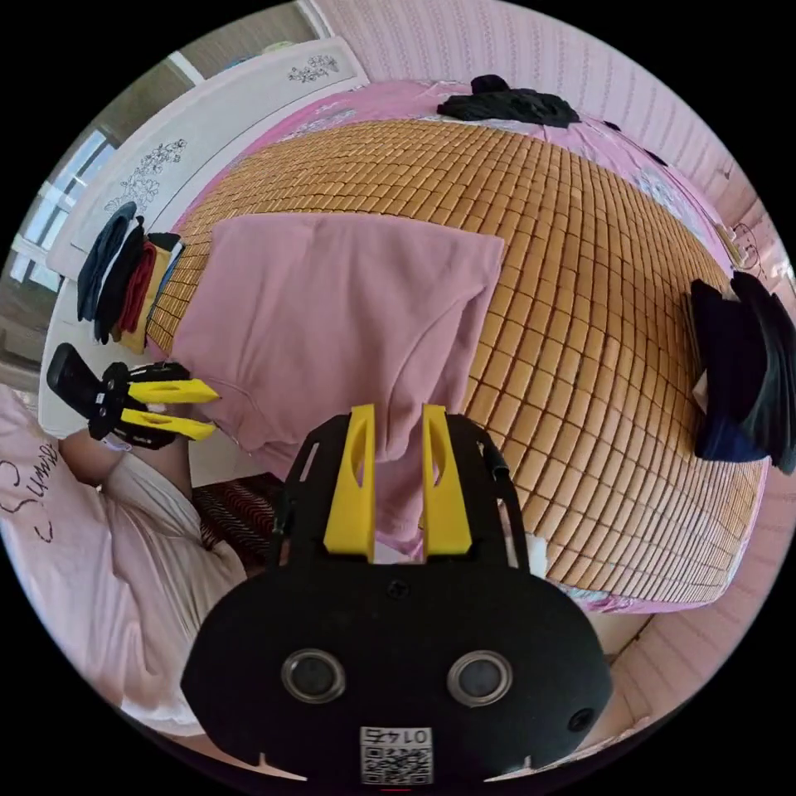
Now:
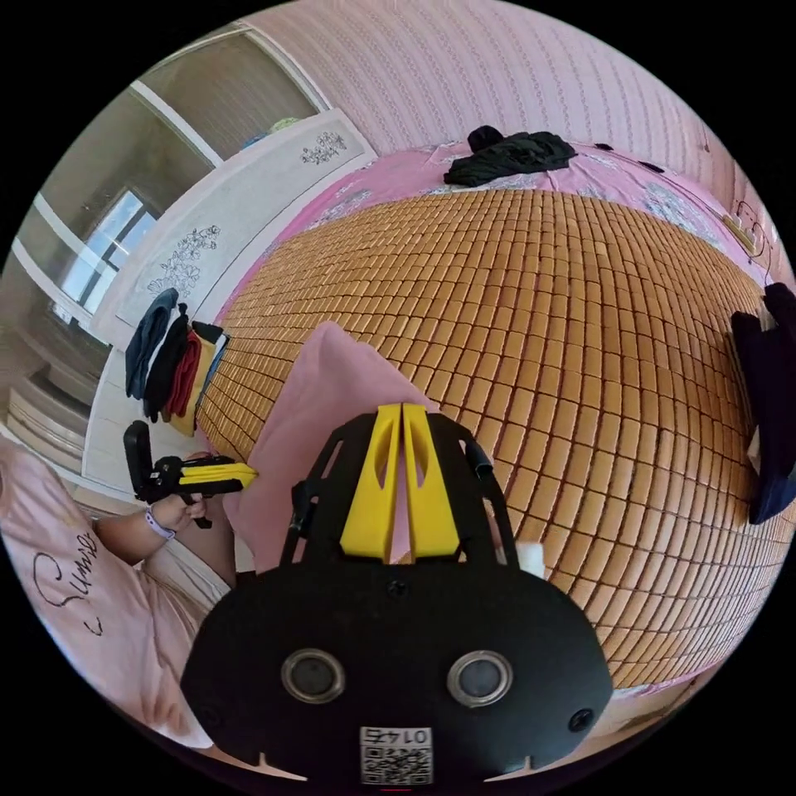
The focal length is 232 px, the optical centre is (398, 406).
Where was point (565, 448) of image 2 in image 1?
[519, 333]
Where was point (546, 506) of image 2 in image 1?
[500, 380]
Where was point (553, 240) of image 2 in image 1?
[532, 176]
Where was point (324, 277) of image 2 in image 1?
[296, 180]
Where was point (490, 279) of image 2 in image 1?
[465, 193]
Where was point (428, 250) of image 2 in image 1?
[408, 163]
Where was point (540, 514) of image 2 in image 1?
[494, 387]
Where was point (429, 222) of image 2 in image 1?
[414, 141]
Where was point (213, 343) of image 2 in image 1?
[169, 251]
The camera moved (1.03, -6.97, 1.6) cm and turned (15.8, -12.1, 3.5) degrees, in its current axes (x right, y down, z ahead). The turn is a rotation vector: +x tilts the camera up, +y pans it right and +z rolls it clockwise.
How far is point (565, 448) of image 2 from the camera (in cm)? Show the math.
Match in image 1: (519, 333)
Lens distortion: too large to triangulate
Depth ~ 19.5 cm
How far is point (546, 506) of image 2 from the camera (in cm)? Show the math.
Match in image 1: (500, 380)
Lens distortion: too large to triangulate
Depth ~ 18.2 cm
